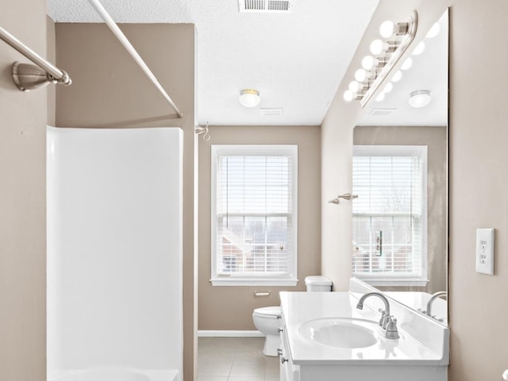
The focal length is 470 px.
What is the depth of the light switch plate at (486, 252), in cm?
129.9
